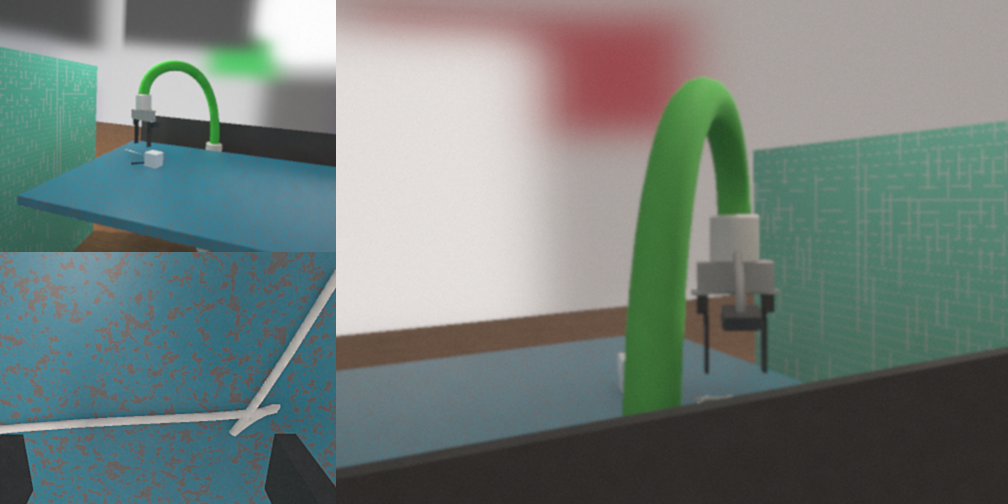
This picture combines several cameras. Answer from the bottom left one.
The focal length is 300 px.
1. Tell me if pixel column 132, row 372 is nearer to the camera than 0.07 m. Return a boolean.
false
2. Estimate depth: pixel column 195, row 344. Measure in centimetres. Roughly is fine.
13 cm
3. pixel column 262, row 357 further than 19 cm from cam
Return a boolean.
false
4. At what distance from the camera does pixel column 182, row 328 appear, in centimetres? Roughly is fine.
13 cm
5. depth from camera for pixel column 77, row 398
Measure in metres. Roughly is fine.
0.14 m
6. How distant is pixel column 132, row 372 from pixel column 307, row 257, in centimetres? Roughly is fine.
9 cm
